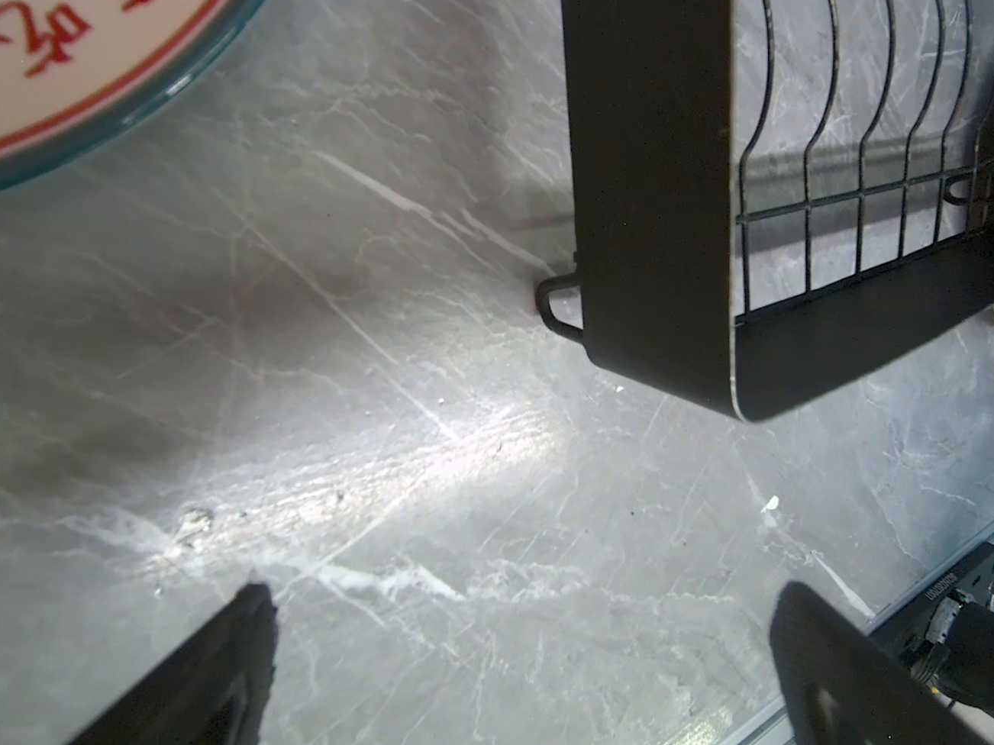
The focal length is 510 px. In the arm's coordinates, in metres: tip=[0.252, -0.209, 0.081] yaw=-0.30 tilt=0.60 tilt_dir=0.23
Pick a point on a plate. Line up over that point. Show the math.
Plate: pixel (30, 3)
Spot straight below the gripper: (402, 466)
Error right in the image ~ -0.067 m
Error up in the image ~ 0.103 m
Image right, in the arm's axes = (cos(yaw), sin(yaw)) = (cos(-0.30), sin(-0.30)) = (0.955, -0.296)
Image up, in the arm's axes = (-sin(yaw), cos(yaw)) = (0.296, 0.955)
Move = error right * image right + error up * image up = -0.067 * (0.955, -0.296) + 0.103 * (0.296, 0.955) = (-0.033, 0.118) m
New position = tip + move = (0.252, -0.209) + (-0.033, 0.118) = (0.219, -0.091) m
Distance to move = sqrt((-0.033)**2 + 0.118**2) = 0.123 m
Lined up to begin with (within 0.02 m)? 0.123 >= 0.02, so no
